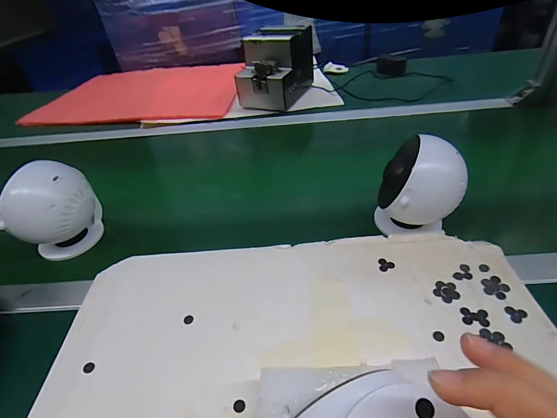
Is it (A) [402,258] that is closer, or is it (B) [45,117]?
(A) [402,258]

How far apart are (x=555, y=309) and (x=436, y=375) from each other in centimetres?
54.3

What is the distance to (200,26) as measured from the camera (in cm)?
103.1

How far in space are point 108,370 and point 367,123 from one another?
117.3 centimetres

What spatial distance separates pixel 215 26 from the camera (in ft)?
3.365

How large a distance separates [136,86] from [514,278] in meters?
1.080

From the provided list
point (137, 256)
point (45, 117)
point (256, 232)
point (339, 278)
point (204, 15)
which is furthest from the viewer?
point (256, 232)

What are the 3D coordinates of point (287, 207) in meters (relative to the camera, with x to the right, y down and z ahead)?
(0.041, -0.005, 1.489)

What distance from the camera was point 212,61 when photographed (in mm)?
1092

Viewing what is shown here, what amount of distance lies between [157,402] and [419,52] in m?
1.180

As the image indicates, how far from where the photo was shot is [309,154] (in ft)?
4.504

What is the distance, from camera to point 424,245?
0.408 metres

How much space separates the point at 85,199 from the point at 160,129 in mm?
385

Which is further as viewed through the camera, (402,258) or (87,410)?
(402,258)

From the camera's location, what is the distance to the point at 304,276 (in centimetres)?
38.1

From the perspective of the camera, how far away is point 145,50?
3.497 feet

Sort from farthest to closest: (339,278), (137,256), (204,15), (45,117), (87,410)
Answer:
(204,15) > (45,117) > (137,256) > (339,278) > (87,410)

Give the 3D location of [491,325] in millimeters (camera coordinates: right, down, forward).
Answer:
(210, 115, 325)

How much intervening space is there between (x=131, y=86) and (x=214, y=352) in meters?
0.968

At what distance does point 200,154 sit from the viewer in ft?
4.415

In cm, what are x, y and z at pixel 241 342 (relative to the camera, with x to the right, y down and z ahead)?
(-3.8, 13.6, 33.4)

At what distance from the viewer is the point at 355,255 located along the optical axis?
1.323 feet
